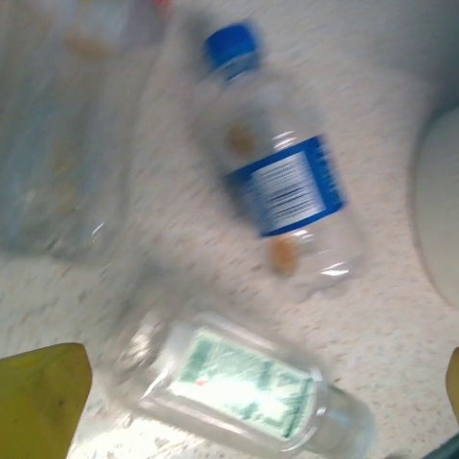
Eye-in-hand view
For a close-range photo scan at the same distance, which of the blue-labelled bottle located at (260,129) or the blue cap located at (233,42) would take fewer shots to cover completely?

the blue cap

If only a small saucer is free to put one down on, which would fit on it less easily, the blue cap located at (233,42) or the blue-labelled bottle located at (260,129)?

the blue-labelled bottle

